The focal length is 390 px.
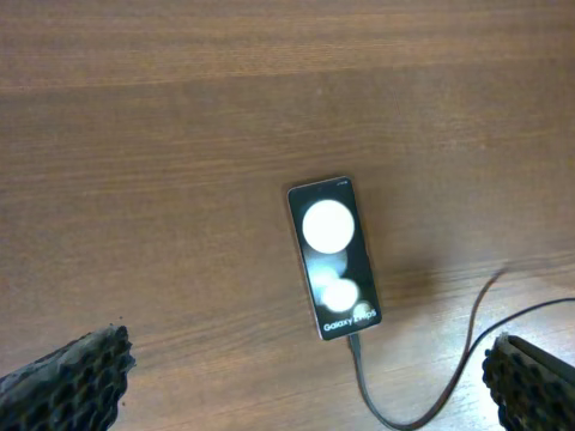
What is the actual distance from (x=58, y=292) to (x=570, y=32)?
2.172 ft

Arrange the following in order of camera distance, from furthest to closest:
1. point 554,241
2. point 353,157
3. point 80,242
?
point 554,241
point 353,157
point 80,242

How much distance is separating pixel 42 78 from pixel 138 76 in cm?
8.3

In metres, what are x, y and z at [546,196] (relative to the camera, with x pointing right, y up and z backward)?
(0.325, 0.023, -0.461)

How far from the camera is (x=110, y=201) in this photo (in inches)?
15.04

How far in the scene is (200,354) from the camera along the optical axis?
15.43 inches

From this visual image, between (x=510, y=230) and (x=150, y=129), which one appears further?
(x=510, y=230)

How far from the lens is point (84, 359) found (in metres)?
0.089

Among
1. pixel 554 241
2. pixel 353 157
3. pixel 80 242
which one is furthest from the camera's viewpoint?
pixel 554 241

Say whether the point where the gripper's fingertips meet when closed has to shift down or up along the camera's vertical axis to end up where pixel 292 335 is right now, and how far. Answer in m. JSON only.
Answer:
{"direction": "down", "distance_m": 0.092}

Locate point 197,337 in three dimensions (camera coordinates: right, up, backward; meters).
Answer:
(-0.089, -0.120, -0.392)

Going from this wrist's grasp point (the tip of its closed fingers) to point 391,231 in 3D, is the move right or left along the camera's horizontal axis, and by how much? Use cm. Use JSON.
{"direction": "right", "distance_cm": 10.9}

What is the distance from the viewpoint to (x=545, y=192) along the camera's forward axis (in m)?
0.461

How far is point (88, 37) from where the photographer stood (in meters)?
0.382

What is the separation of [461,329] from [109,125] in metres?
0.436

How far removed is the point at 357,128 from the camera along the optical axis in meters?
0.423

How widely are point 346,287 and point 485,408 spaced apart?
0.234 metres

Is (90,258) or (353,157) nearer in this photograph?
(90,258)

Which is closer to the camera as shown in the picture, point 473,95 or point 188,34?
point 188,34

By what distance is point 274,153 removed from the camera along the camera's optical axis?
0.408 metres

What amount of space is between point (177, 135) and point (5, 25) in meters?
0.176

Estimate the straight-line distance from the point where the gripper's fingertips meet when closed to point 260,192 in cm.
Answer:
31.7

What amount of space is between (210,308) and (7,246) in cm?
18.9

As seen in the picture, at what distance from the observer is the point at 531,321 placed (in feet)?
1.493

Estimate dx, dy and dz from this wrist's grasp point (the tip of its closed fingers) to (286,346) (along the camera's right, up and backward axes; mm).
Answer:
(-6, -103, -311)

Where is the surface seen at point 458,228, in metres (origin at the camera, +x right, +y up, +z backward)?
(0.200, -0.015, -0.440)

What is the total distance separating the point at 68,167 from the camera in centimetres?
37.7
